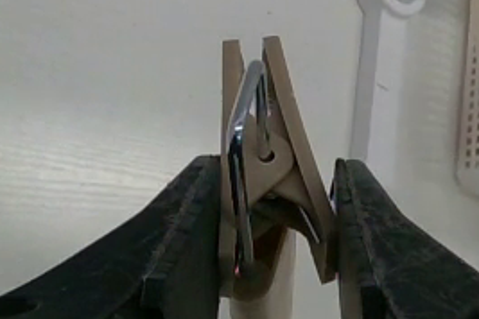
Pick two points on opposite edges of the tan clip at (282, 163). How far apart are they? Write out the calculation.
Physical size ≈ 1.8 cm
Opposite edges: (223, 167), (315, 162)
Size in pixels = √((315 - 223)² + (167 - 162)²) = 92 px
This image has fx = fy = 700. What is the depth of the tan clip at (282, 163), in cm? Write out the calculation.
Depth = focal length · physical size / size in pixels = 700 · 1.8 / 92 = 13.7 cm
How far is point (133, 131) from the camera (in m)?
0.426
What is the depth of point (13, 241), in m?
0.375
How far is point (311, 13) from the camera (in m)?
0.529
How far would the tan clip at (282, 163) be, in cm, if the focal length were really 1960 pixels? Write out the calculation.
Depth = focal length · physical size / size in pixels = 1960 · 1.8 / 92 = 38.3 cm
